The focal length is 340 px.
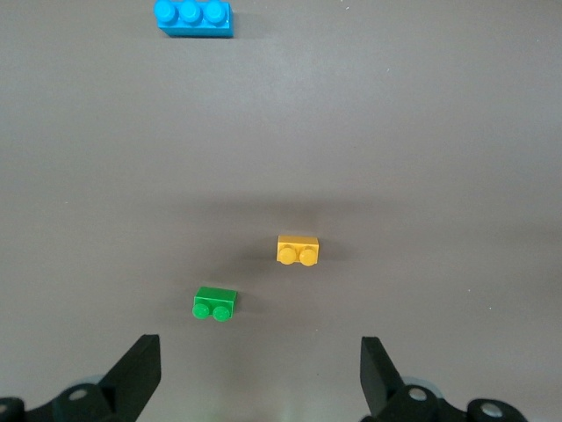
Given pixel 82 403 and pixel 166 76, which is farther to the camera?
pixel 166 76

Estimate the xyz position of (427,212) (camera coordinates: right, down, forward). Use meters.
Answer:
(0.230, -0.004, 0.543)

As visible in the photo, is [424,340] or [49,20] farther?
[424,340]

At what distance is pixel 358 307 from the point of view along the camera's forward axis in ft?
1.917

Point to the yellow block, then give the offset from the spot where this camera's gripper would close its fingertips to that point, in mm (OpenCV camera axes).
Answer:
[298, 250], offset (32, -9, 350)

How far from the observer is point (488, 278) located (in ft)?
1.872

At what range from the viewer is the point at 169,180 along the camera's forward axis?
20.90 inches

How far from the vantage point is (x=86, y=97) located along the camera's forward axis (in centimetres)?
50.0

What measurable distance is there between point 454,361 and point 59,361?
2.347 feet

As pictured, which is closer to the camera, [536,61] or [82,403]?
[82,403]

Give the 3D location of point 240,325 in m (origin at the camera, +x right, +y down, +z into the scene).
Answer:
(-0.076, 0.193, 0.593)

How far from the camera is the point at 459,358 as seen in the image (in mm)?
609

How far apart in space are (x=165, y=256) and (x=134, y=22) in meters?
0.351

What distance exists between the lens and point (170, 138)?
0.515 metres

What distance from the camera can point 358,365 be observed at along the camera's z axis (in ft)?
2.008

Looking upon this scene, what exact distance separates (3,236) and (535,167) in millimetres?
856

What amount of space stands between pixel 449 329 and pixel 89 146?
26.30 inches

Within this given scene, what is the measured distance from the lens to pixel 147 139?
1.690 feet
